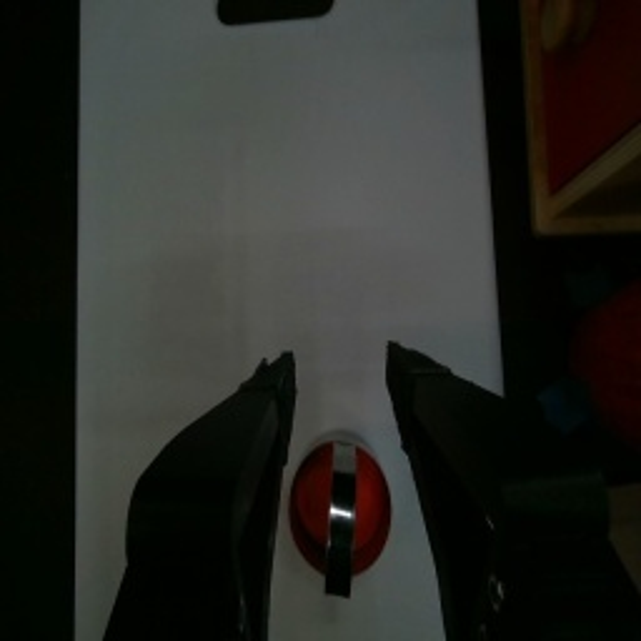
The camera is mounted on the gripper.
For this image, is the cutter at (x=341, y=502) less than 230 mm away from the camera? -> yes
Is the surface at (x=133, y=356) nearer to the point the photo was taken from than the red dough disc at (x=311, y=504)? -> no
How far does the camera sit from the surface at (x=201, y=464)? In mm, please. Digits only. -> 79
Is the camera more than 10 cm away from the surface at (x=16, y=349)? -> yes
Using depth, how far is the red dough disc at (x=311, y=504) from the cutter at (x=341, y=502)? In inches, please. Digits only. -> 1.4
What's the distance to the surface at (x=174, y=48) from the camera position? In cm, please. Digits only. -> 26.5
